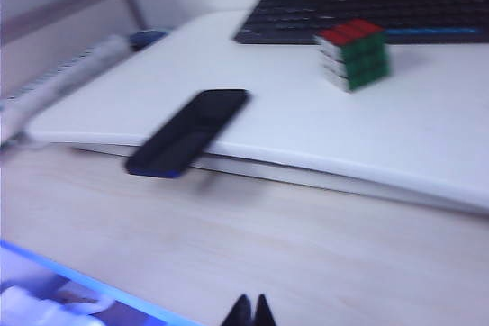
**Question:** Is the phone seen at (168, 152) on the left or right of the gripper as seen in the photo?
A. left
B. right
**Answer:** A

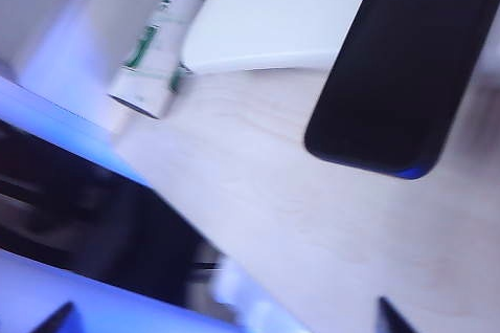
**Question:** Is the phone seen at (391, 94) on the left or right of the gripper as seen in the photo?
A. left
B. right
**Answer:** B

